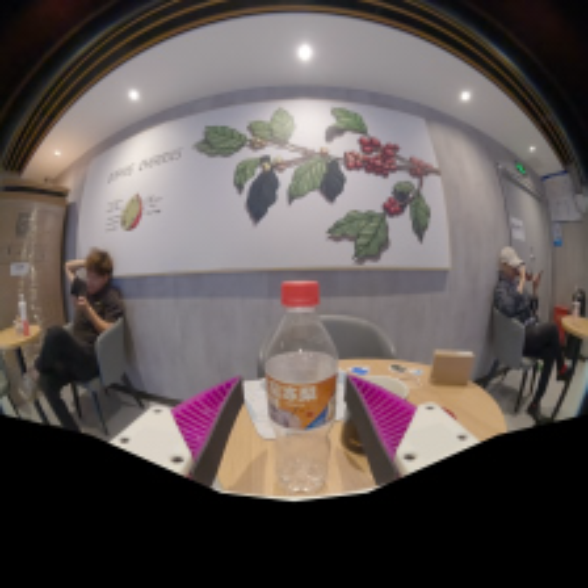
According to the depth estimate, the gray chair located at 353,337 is 45.7 inches from the camera.
